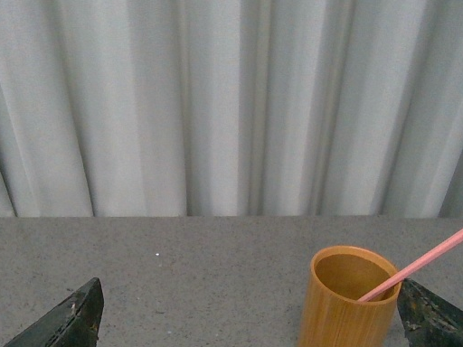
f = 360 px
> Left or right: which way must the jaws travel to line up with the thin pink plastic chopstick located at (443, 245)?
right
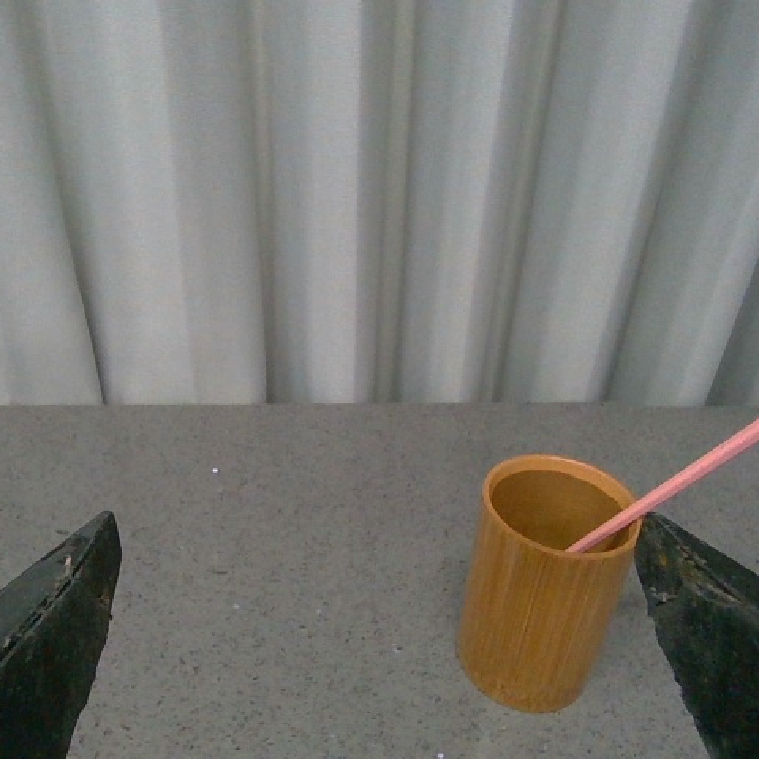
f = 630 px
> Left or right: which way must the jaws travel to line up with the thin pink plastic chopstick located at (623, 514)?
right
